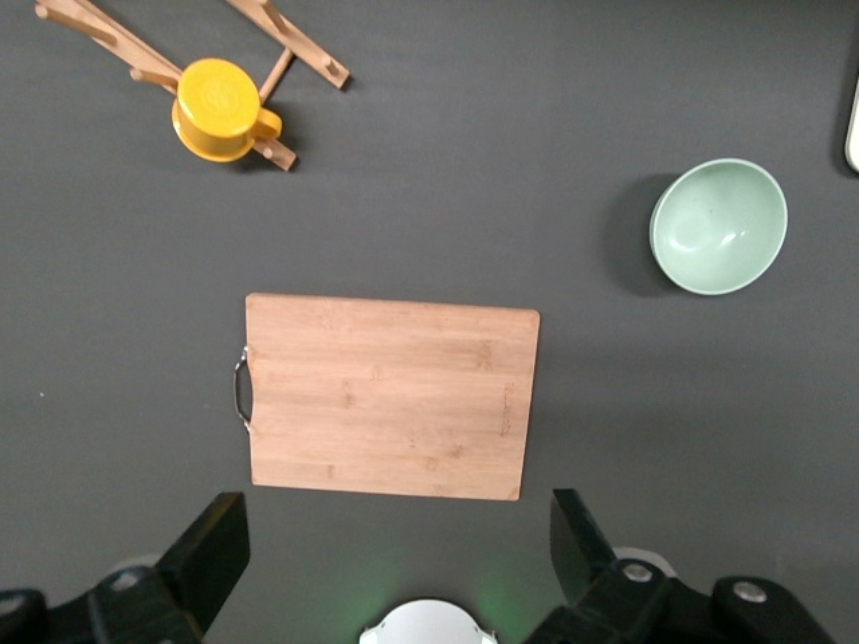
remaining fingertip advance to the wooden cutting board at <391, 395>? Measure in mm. 444
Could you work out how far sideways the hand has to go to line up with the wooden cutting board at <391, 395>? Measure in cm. left: 4.0
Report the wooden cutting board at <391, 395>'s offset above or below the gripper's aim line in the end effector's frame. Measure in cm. down: 5.6
